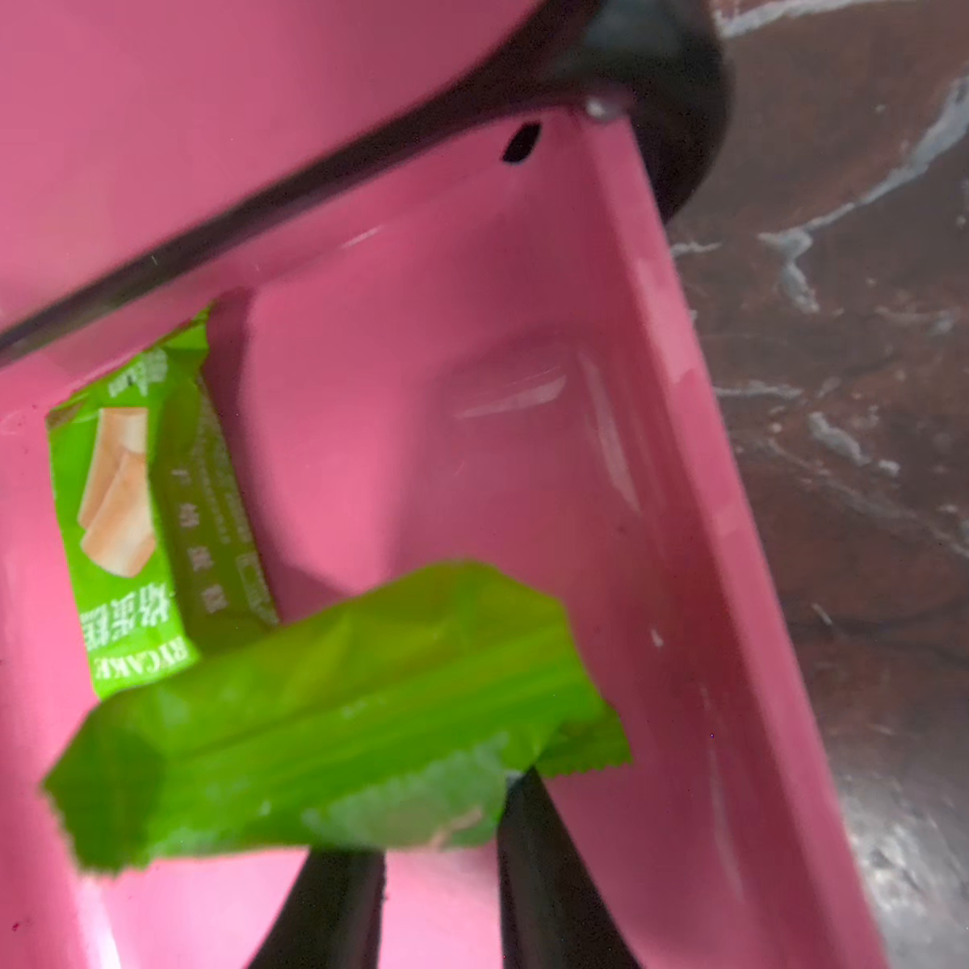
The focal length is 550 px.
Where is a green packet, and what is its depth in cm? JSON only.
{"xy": [169, 583], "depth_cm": 10.0}
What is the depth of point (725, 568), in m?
0.06
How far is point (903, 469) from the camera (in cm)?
9.4
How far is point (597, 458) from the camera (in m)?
0.10
